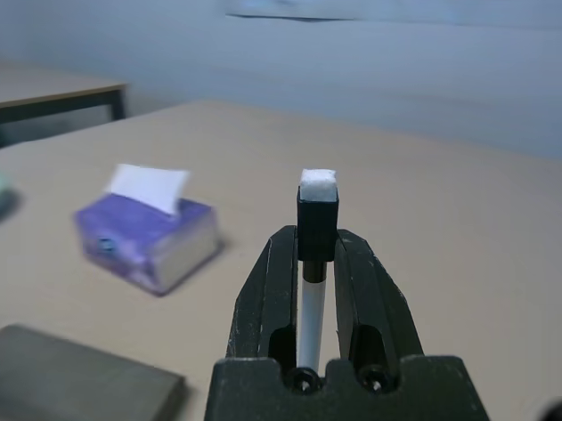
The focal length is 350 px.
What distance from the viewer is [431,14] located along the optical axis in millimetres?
1129

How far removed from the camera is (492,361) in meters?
0.289

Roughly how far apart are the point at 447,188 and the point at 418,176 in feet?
0.195

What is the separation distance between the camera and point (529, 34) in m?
1.034

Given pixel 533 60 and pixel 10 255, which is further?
pixel 533 60

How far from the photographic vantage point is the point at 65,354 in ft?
0.818

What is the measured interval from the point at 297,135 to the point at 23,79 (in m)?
1.182

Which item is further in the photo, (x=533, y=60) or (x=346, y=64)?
(x=346, y=64)

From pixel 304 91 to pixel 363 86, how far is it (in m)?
0.248

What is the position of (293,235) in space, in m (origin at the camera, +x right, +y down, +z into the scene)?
(0.004, 0.008, 0.116)

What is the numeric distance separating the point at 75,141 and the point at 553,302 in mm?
843

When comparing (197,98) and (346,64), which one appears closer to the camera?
(346,64)

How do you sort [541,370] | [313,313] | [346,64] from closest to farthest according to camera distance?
[313,313] → [541,370] → [346,64]

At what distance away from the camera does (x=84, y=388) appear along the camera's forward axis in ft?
0.740

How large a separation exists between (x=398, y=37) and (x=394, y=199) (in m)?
0.893

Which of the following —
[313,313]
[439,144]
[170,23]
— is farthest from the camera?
[170,23]

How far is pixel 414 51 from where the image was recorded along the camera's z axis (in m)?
1.194

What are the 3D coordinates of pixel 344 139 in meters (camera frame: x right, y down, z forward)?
(0.154, -0.172, 0.844)

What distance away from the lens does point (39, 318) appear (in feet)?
0.998

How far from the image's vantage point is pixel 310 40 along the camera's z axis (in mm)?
1343

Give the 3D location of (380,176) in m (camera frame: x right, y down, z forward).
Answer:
(0.184, -0.062, 0.643)

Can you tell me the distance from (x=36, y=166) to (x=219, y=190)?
335 mm

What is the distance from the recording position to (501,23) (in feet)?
3.463
